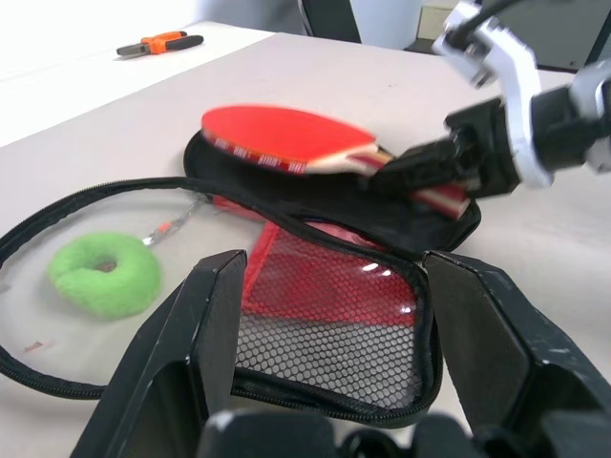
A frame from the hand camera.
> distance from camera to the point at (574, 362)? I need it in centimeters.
6.0 cm
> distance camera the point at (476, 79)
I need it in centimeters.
23.8 cm
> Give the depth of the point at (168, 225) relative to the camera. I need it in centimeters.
28.1 cm
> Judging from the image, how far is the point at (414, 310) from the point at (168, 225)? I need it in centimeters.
18.4 cm
